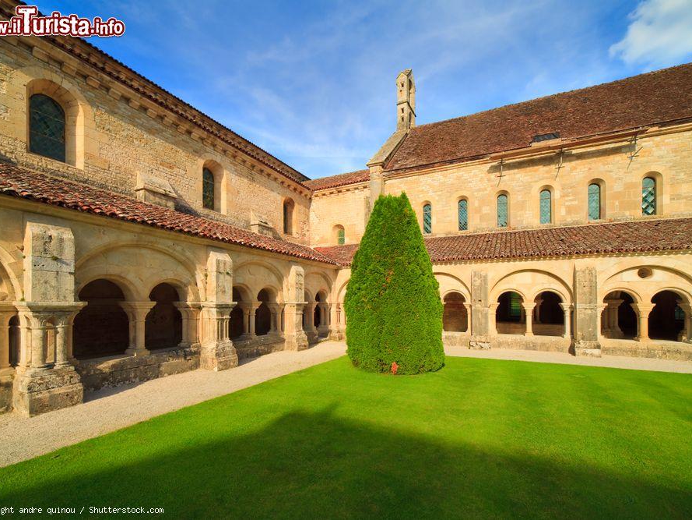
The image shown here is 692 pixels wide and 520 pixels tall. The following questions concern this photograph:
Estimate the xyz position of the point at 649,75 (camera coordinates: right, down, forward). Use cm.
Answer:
(1537, -933, 1693)

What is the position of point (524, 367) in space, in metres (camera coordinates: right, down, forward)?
(5.46, 3.28, 10.33)

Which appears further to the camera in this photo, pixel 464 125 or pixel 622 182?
pixel 464 125

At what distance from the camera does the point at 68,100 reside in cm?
985

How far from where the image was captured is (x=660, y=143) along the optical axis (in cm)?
1419

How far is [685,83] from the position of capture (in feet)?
50.4

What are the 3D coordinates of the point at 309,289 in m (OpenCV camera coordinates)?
(-1.65, 1.35, 15.63)

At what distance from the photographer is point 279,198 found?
1800 cm

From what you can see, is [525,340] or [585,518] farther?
[525,340]

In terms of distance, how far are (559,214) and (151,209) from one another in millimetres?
16684

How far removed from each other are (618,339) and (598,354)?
186 centimetres

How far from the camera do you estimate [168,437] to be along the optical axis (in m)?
5.35

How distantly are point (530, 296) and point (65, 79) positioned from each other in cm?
1708

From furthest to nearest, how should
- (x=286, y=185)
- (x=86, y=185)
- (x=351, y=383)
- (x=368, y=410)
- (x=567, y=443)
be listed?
1. (x=286, y=185)
2. (x=86, y=185)
3. (x=351, y=383)
4. (x=368, y=410)
5. (x=567, y=443)

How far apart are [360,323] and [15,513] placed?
7.33 metres

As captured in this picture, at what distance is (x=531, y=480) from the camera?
410 centimetres

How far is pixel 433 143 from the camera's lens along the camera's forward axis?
1995 centimetres

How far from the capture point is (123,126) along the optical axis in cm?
1106

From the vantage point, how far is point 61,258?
7.07 m

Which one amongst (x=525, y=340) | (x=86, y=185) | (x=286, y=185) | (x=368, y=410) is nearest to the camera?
(x=368, y=410)

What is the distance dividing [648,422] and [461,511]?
471 centimetres

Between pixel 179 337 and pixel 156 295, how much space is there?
6.75 ft

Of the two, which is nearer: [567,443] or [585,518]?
[585,518]
